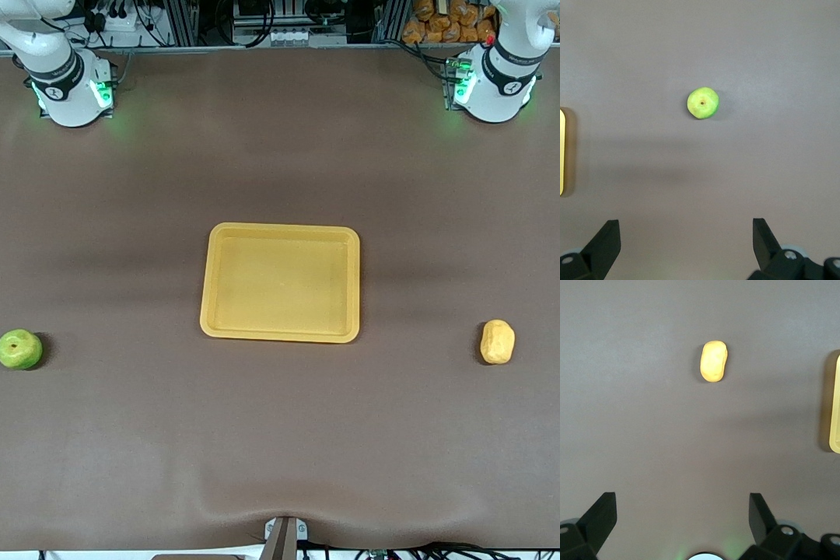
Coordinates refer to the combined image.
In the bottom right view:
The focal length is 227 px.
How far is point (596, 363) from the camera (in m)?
0.553
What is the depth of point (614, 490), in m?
0.634
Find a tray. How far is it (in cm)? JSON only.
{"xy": [835, 396], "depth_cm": 53.8}
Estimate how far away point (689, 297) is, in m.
0.515
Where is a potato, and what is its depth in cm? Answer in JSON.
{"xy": [713, 360], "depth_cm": 50.2}
